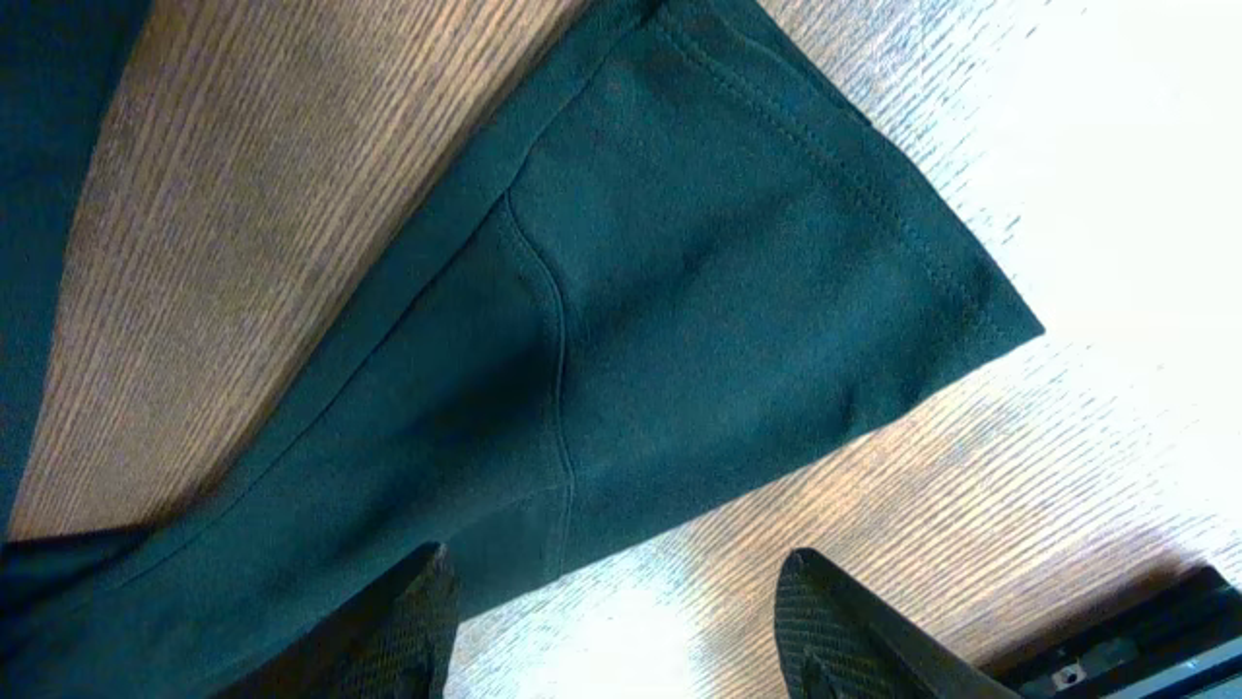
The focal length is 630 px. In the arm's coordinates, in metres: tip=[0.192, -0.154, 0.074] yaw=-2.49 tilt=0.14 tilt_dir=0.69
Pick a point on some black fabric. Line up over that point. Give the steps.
Black fabric: pixel (684, 284)
Going straight down, the gripper lands at: (660, 346)
Offset right in the picture: about 0.005 m
Offset up in the picture: about 0.019 m
Picture right, in the arm's axes = (cos(yaw), sin(yaw)) = (cos(-2.49), sin(-2.49)) = (-0.795, -0.606)
Picture up, in the arm's axes = (-sin(yaw), cos(yaw)) = (0.606, -0.795)
Move = offset right * picture right + offset up * picture up = 0.005 * (-0.795, -0.606) + 0.019 * (0.606, -0.795) = (0.008, -0.018) m
Goal = tip + move = (0.192, -0.154) + (0.008, -0.018) = (0.200, -0.172) m
Distance to move = sqrt(0.008^2 + (-0.018)^2) = 0.01970 m
Lined up before moving (within 0.02 m)? 0.01970 < 0.02, so yes
